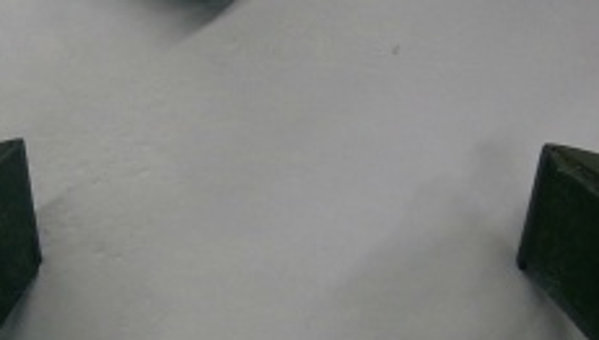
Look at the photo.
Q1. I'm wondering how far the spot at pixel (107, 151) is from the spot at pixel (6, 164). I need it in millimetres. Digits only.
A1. 29

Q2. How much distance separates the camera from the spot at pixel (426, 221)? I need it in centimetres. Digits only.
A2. 10.7

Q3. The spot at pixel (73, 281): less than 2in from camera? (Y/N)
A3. N

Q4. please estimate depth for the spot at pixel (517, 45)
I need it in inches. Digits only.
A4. 5.1

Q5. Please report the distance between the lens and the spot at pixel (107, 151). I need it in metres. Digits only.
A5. 0.106

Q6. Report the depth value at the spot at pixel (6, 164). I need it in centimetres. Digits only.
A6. 7.8

